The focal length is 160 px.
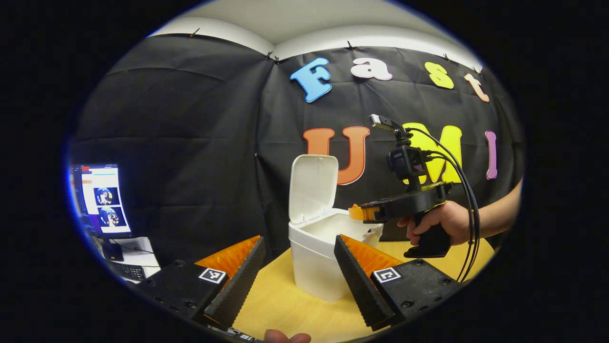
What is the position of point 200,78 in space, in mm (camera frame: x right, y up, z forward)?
(-533, 565, 485)

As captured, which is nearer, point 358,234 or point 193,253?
point 358,234

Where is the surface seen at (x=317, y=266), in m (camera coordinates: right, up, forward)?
(0.031, -0.242, 0.302)

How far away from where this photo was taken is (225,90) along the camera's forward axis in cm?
61.9

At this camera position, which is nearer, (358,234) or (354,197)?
(358,234)

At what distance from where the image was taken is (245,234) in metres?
0.743

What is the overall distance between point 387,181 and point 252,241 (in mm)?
626

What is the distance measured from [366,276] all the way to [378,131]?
2.254 feet

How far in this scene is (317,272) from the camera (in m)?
0.307

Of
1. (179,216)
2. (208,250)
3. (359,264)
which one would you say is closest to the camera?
(359,264)

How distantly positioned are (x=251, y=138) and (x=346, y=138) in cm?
49.6

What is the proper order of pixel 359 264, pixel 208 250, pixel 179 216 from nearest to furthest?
pixel 359 264 < pixel 179 216 < pixel 208 250

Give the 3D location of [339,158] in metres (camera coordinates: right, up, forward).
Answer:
(0.165, 0.090, 0.688)

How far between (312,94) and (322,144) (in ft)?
1.123

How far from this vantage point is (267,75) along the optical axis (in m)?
0.797

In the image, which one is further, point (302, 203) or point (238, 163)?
point (238, 163)

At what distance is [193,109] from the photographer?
0.511 metres

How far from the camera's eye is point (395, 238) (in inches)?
23.63

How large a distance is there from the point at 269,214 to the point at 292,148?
1.410ft

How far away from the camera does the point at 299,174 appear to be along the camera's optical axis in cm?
34.6

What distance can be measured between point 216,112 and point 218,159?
0.277 meters

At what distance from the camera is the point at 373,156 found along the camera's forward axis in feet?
2.048

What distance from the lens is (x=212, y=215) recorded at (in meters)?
0.620
